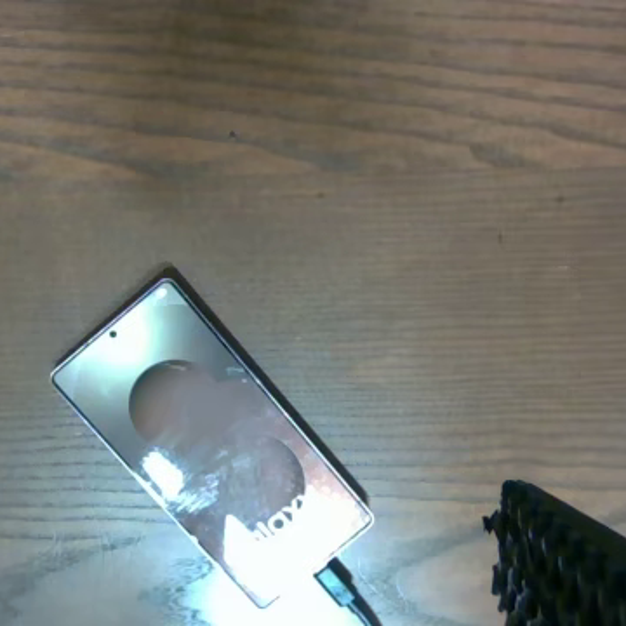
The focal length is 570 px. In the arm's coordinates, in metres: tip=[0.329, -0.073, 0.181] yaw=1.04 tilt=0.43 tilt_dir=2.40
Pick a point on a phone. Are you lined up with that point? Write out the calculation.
Phone: at (160, 383)
Spot straight below the gripper: (213, 369)
Offset right in the image: about -0.025 m
Offset up in the image: about -0.008 m
Image right, in the arm's axes = (cos(yaw), sin(yaw)) = (cos(1.04), sin(1.04)) = (0.506, 0.862)
Image up, in the arm's axes = (-sin(yaw), cos(yaw)) = (-0.862, 0.506)
Move = offset right * image right + offset up * image up = -0.025 * (0.506, 0.862) + (-0.008) * (-0.862, 0.506) = (-0.006, -0.026) m
Target = tip + move = (0.329, -0.073) + (-0.006, -0.026) = (0.323, -0.099) m
Distance to move = sqrt((-0.006)^2 + (-0.026)^2) = 0.027 m
Lined up (within 0.02 m)? 0.027 >= 0.02, so no
